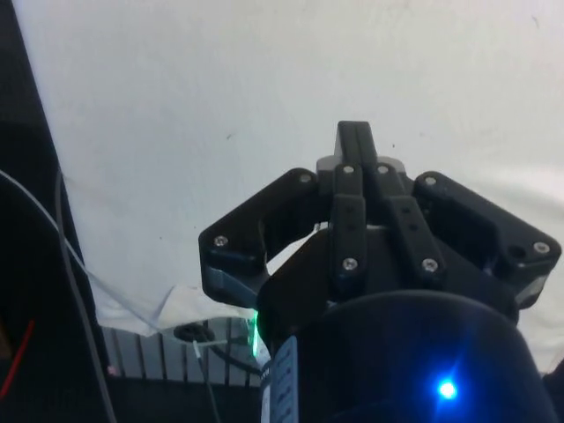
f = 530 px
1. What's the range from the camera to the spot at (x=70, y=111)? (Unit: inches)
It's 25.2 in away.
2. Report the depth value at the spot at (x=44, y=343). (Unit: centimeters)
110.0 cm or so.
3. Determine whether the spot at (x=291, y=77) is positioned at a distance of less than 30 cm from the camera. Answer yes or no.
no
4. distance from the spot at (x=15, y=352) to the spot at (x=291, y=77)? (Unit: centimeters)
They're about 84.9 cm apart.
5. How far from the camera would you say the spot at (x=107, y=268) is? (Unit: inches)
Close to 32.8 in.
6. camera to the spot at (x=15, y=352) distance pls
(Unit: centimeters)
108.7 cm from the camera.
